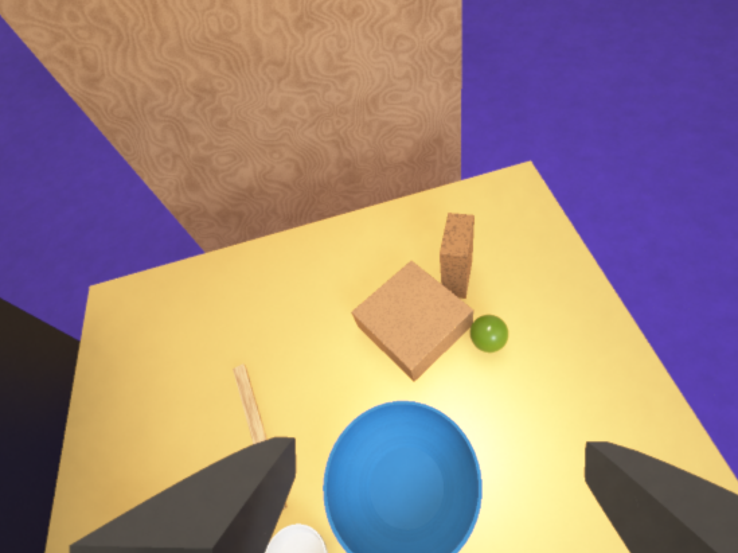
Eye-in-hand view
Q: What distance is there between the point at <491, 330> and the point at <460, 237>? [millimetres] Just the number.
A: 98
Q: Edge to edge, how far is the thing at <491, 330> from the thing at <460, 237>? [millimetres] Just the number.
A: 37
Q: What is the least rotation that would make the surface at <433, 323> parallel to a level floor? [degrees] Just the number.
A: 0
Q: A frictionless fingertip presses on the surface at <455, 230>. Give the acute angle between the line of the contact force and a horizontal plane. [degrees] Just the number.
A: 90
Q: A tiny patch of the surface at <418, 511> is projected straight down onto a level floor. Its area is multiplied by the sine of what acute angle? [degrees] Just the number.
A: 90
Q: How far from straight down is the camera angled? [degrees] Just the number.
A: 34
